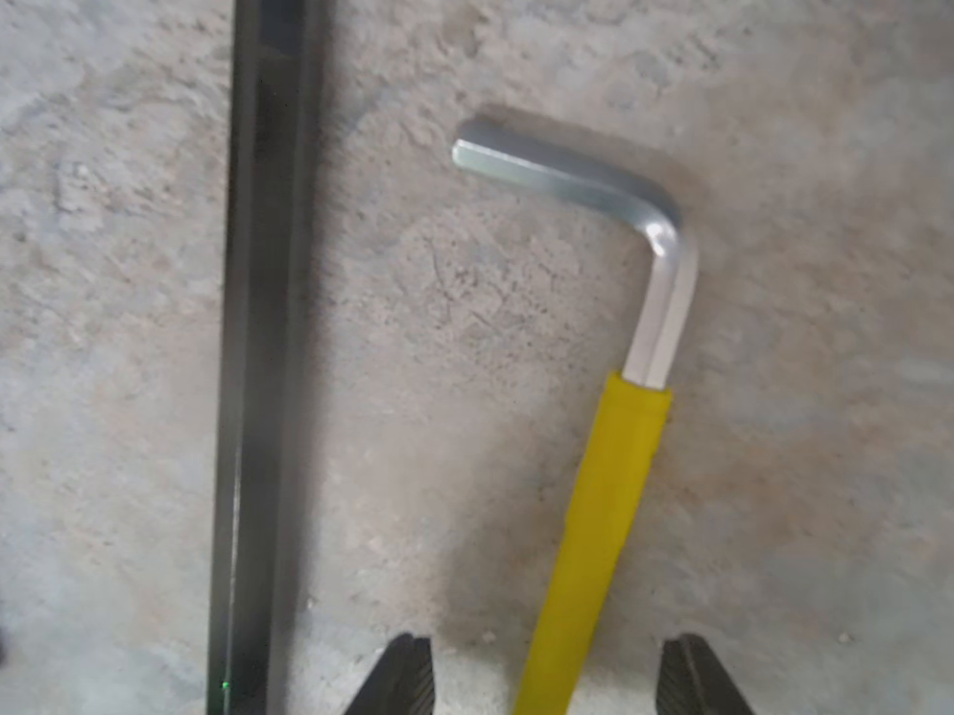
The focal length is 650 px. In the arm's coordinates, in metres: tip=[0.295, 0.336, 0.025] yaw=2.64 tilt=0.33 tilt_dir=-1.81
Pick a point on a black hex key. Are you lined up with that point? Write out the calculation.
Black hex key: pixel (265, 282)
Spot straight below the gripper: (554, 644)
Offset right in the image ≈ -0.042 m
Offset up in the image ≈ 0.051 m
Image right, in the arm's axes = (cos(yaw), sin(yaw)) = (cos(2.64), sin(2.64)) = (-0.877, 0.481)
Image up, in the arm's axes = (-sin(yaw), cos(yaw)) = (-0.481, -0.877)
Move = offset right × image right + offset up × image up = -0.042 × (-0.877, 0.481) + 0.051 × (-0.481, -0.877) = (0.012, -0.065) m
Target = tip + move = (0.295, 0.336) + (0.012, -0.065) = (0.307, 0.271) m
Length of the move = √(0.012² + (-0.065)²) = 0.066 m
Lined up (within 0.02 m)? 0.066 ≥ 0.02, so no
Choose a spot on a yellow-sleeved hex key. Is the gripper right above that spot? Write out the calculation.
Yellow-sleeved hex key: pixel (608, 503)
Spot straight below the gripper: (554, 644)
Offset right in the image ≈ 0.007 m
Offset up in the image ≈ 0.022 m
Image right, in the arm's axes = (cos(yaw), sin(yaw)) = (cos(2.64), sin(2.64)) = (-0.877, 0.481)
Image up, in the arm's axes = (-sin(yaw), cos(yaw)) = (-0.481, -0.877)
Move = offset right × image right + offset up × image up = 0.007 × (-0.877, 0.481) + 0.022 × (-0.481, -0.877) = (-0.017, -0.016) m
Target = tip + move = (0.295, 0.336) + (-0.017, -0.016) = (0.278, 0.320) m
Length of the move = √((-0.017)² + (-0.016)²) = 0.023 m
Lined up (within 0.02 m)? 0.023 ≥ 0.02, so no
